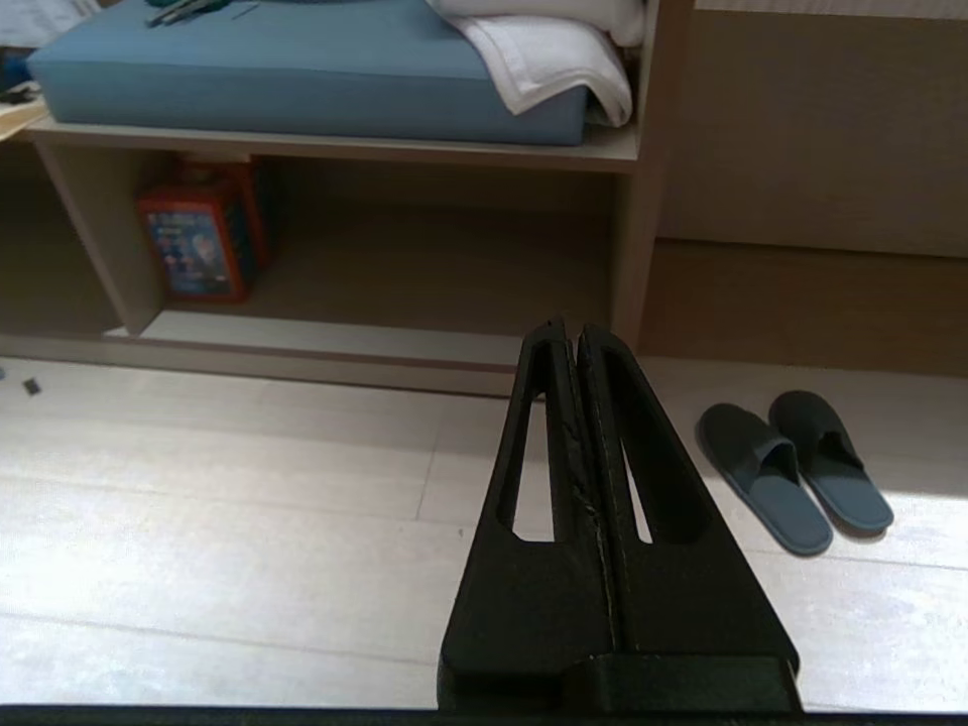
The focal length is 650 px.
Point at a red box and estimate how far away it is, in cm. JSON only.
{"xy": [197, 243], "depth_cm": 106.6}
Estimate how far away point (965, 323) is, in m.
1.23
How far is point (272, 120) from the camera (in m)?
0.83
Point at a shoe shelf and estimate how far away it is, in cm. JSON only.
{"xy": [439, 343], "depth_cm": 107.1}
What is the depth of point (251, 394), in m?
1.08
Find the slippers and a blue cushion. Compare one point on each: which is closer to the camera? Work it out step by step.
Slippers: pixel (792, 470), depth ≈ 94.0 cm
Blue cushion: pixel (309, 71), depth ≈ 79.1 cm
Depths: 79.1 < 94.0
Closer to the camera: blue cushion
